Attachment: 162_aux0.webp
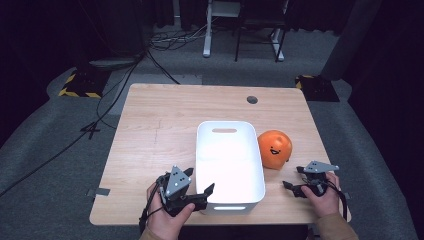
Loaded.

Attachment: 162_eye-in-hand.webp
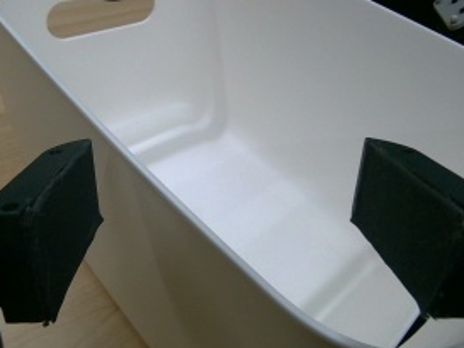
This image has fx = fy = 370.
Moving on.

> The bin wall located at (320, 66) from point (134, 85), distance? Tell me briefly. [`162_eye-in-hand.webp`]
Approximately 5.9 in.
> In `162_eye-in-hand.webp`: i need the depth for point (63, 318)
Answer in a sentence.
It's 8.0 in away.
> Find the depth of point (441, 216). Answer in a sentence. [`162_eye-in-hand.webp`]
It's roughly 3.1 in from the lens.
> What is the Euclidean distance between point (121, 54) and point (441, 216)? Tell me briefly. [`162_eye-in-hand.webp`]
Roughly 10.5 in in a straight line.
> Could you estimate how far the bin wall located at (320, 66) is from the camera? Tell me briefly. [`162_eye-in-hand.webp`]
Approximately 10.7 in.
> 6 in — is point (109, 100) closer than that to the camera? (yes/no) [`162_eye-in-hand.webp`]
no
